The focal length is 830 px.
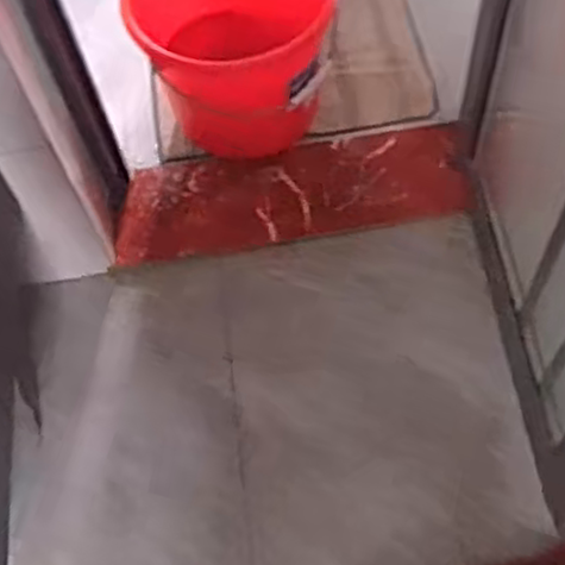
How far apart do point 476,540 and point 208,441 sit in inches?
15.45

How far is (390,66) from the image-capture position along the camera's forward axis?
1.523m

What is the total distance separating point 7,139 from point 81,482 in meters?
0.511

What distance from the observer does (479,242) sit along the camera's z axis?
1319mm

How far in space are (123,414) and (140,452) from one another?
0.064 m

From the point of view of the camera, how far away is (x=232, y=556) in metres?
1.205

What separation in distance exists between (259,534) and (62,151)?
59.4 cm

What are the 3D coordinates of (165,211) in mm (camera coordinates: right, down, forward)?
(-196, -124, 1402)

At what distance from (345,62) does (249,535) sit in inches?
33.47

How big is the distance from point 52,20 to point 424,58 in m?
0.732

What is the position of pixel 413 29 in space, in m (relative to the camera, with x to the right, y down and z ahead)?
(0.253, -0.490, 1.549)

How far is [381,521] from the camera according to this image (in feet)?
3.935

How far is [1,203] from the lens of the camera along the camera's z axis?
40.91 inches

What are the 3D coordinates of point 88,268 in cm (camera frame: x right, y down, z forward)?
(-30.8, -2.7, 133.8)

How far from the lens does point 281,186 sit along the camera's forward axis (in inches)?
55.37

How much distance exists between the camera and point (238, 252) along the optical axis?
4.566 feet

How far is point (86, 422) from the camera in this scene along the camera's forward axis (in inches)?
50.81

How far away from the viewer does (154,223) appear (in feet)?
4.587
